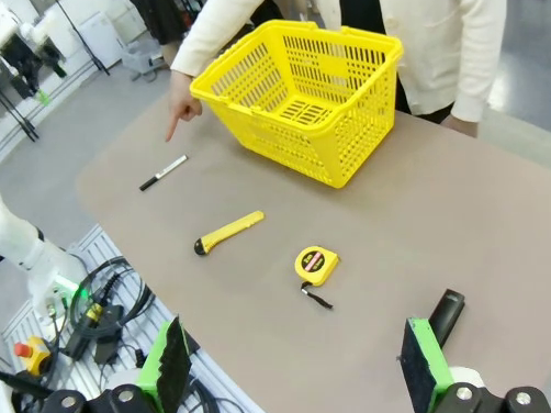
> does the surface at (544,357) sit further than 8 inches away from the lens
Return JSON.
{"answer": true}
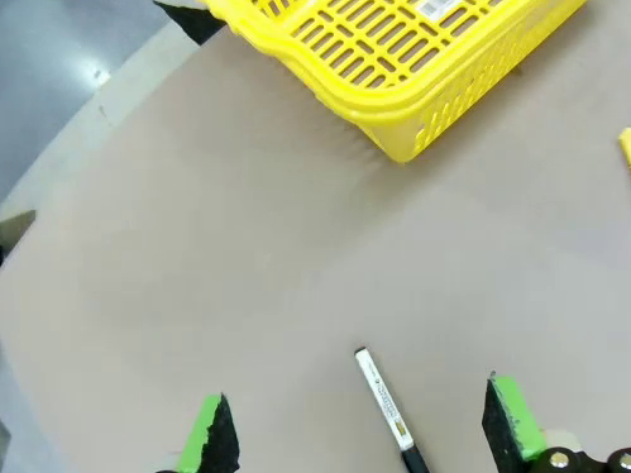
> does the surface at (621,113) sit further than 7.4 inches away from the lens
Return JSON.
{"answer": true}
